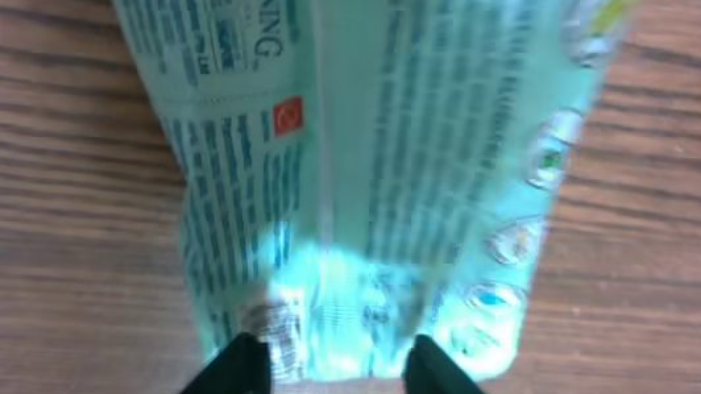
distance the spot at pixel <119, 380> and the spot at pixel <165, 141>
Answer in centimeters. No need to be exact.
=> 8 cm.
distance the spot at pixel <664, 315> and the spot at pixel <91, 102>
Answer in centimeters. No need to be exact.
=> 16 cm.
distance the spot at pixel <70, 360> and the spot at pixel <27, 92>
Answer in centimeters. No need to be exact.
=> 8 cm.
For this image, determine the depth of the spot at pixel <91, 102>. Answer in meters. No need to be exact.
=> 0.09 m.
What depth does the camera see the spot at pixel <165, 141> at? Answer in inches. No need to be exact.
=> 4 in.
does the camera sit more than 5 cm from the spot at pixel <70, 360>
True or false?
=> True.
